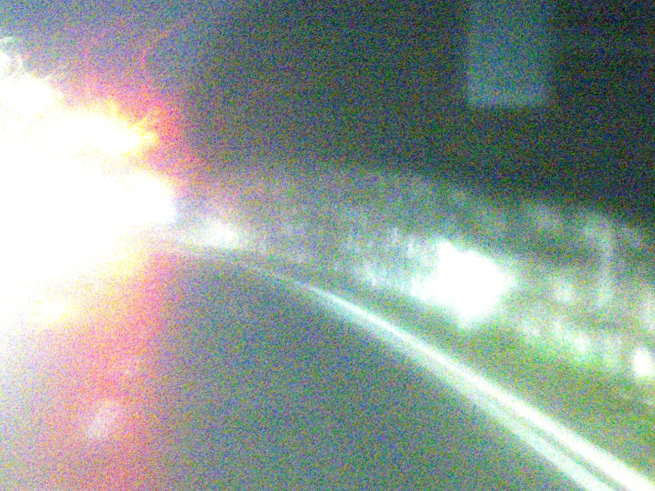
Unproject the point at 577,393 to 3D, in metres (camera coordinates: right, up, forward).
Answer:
(1.91, -1.12, 16.40)

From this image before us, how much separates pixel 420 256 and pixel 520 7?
3.15m

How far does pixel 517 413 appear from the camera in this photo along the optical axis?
53.9 ft

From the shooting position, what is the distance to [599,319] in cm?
2008

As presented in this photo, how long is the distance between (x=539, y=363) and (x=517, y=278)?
244 inches

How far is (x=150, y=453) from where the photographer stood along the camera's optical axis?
1378 centimetres

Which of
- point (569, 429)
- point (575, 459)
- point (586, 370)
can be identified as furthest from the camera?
point (586, 370)

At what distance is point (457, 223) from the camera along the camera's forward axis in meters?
25.4

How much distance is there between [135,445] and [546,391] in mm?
4186

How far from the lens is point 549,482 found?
39.9ft

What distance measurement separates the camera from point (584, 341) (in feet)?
67.7

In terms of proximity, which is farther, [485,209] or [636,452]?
[485,209]

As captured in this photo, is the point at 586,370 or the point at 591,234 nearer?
the point at 586,370

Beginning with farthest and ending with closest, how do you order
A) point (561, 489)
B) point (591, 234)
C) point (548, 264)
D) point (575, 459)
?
point (548, 264), point (591, 234), point (575, 459), point (561, 489)

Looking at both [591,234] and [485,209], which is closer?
[591,234]

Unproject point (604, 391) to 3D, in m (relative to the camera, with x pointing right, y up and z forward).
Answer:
(2.12, -1.11, 16.39)

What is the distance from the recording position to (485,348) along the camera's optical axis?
21689mm

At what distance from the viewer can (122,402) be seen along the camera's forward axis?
1721 centimetres

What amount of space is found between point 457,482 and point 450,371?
8.36 metres

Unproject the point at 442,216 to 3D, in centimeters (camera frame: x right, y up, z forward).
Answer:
(137, 34, 2544)

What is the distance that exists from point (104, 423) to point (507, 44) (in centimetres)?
1081

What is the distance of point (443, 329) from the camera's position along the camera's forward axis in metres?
25.6

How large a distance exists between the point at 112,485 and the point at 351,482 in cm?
136
